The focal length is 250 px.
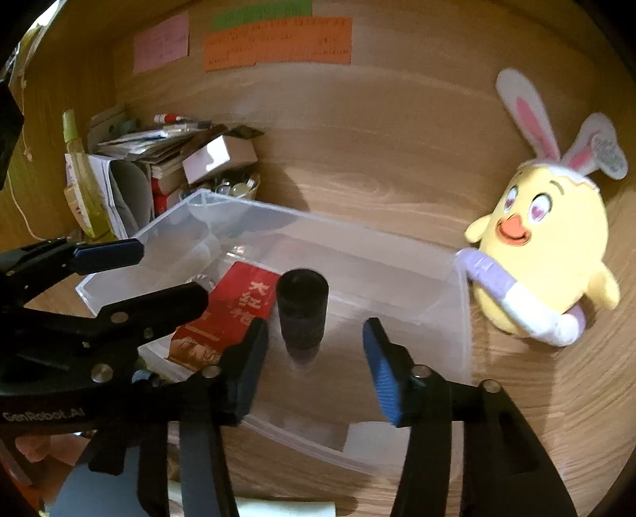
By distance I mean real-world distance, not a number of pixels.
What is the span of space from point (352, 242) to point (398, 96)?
18.0 centimetres

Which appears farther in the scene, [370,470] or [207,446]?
[370,470]

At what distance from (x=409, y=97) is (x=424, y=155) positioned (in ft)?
0.235

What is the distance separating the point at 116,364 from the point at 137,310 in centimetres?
2.9

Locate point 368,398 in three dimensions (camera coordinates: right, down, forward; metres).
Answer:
(0.038, 0.103, 0.159)

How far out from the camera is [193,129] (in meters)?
0.251

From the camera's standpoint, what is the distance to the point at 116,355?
0.175 feet

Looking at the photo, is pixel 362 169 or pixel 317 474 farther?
pixel 362 169

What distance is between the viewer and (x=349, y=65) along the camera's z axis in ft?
0.699

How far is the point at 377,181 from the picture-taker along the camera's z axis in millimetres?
293

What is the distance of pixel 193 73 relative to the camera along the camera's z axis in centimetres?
25.2

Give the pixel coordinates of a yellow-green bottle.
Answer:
[81,178]

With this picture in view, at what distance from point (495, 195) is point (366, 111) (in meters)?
0.191

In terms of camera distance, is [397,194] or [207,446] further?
[397,194]

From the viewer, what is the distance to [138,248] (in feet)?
0.448

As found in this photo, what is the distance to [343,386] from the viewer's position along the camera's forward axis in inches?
6.56

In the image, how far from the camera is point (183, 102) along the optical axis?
28.4 centimetres

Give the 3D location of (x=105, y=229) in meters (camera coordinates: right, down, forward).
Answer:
(-0.327, -0.047, 0.273)
